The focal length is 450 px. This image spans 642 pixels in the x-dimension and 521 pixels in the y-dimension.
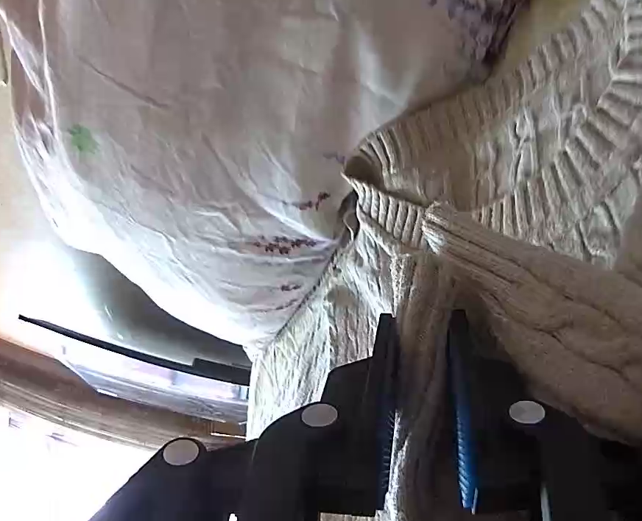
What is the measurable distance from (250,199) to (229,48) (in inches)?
3.81

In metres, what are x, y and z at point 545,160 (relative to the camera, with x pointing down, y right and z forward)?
(-0.038, 0.085, 0.156)

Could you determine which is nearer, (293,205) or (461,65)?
(461,65)

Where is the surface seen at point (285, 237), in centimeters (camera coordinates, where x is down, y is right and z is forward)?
(-1.6, -2.5, 31.7)

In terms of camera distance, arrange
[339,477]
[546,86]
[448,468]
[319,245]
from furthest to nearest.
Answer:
1. [319,245]
2. [546,86]
3. [448,468]
4. [339,477]

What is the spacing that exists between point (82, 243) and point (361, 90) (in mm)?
296

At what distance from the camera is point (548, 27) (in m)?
0.168

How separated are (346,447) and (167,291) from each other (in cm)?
34.2

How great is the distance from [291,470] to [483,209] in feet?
0.497

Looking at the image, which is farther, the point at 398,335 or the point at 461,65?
the point at 461,65

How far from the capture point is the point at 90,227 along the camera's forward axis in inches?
12.72

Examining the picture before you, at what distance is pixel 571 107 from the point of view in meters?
0.146

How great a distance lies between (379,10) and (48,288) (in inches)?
37.92

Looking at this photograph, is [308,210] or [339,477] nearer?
[339,477]

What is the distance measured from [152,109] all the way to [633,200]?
0.225 meters

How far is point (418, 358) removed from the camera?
4.31 inches

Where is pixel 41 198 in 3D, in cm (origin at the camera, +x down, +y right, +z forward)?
(-4.5, -24.5, 33.9)

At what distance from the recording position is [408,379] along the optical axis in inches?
4.26

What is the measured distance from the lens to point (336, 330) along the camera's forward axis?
1.041ft

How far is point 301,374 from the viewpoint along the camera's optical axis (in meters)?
0.402

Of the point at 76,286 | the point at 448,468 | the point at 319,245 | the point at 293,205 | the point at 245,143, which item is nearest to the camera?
the point at 448,468

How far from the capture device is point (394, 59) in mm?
196

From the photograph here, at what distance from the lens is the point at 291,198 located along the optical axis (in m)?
0.270
